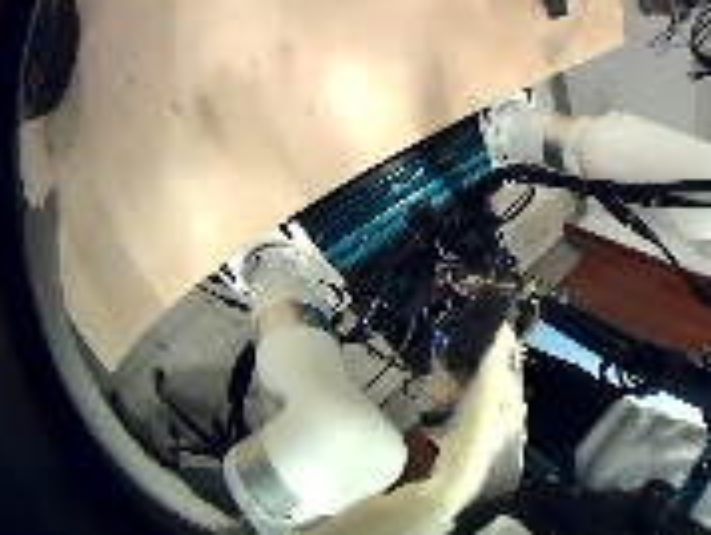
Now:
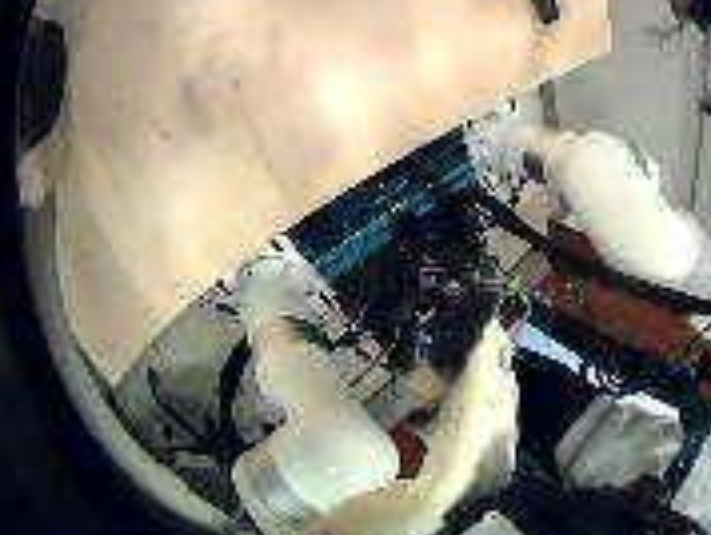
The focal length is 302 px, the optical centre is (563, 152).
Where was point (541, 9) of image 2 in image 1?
[548, 5]
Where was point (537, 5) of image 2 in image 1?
[544, 1]
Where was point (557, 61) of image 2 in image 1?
[565, 56]
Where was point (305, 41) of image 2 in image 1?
[319, 30]
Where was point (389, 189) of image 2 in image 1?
[404, 176]
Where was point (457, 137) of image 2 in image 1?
[472, 125]
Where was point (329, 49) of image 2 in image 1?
[342, 38]
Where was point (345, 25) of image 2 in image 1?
[358, 15]
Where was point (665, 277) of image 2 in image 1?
moved
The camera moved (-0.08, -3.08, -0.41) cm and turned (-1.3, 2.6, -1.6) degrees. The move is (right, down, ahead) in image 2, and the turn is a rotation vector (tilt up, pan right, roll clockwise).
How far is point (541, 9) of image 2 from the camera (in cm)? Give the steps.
Match in image 1: (548, 5)
Lens distortion: too large to triangulate
Depth by eye ~ 52.3 cm
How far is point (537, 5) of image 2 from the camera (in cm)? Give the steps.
Match in image 1: (544, 1)
Lens distortion: too large to triangulate
Depth by eye ~ 52.0 cm
